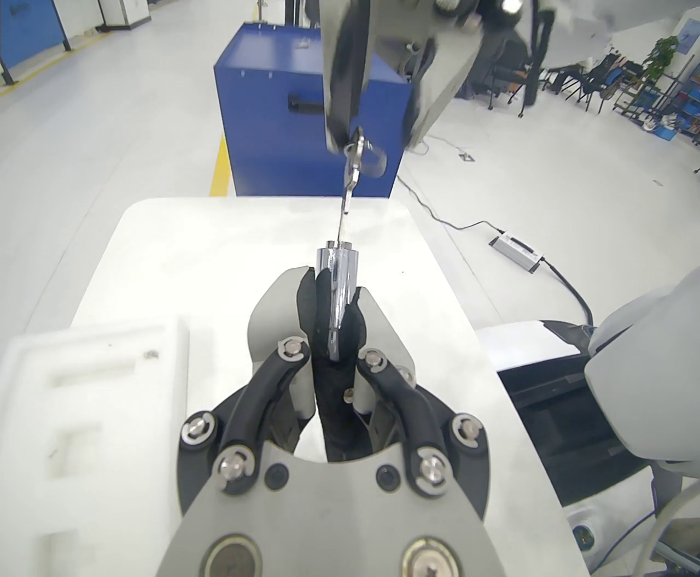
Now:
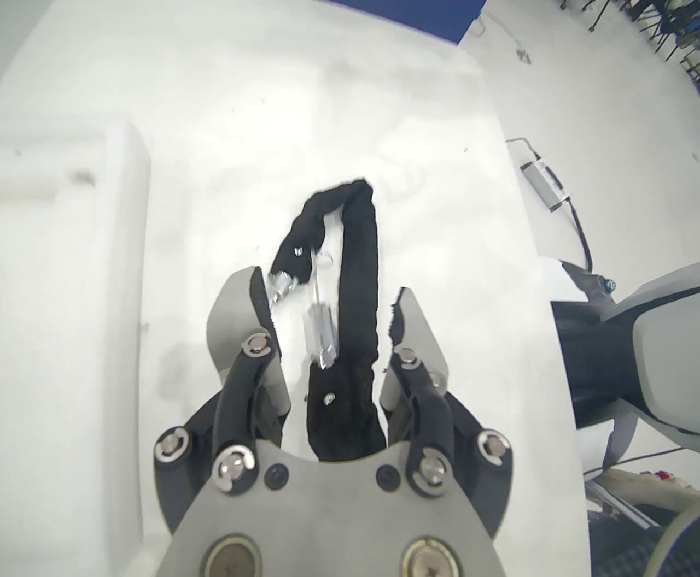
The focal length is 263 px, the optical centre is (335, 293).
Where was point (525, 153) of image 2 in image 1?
[489, 231]
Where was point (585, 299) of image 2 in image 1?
[575, 352]
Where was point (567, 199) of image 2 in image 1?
[542, 259]
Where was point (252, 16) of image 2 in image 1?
[246, 219]
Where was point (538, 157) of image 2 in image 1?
[501, 232]
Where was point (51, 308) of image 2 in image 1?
[135, 442]
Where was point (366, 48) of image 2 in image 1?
[323, 221]
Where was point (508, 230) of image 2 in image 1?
[447, 324]
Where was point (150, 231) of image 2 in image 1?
[191, 380]
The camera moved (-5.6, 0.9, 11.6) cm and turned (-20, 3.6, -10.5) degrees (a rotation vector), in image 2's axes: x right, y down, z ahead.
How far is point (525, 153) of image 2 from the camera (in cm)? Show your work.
Match in image 1: (489, 231)
Lens distortion: too large to triangulate
Depth ≈ 142.7 cm
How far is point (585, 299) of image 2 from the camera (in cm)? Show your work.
Match in image 1: (575, 352)
Lens distortion: too large to triangulate
Depth ≈ 68.4 cm
